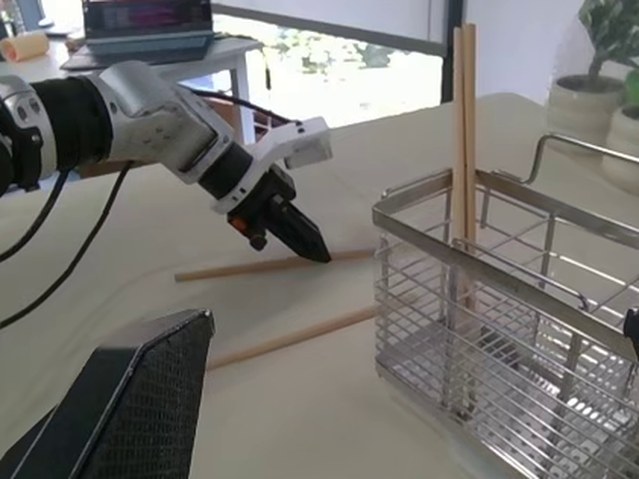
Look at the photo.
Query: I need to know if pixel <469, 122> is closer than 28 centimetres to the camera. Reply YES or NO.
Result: NO.
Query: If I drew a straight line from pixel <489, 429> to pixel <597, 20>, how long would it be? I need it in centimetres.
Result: Roughly 56 centimetres in a straight line.
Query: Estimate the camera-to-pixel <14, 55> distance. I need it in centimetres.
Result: I'd estimate 144 centimetres.
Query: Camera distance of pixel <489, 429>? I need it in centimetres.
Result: It's 35 centimetres away.
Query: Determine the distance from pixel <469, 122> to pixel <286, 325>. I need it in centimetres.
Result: It comes to 21 centimetres.
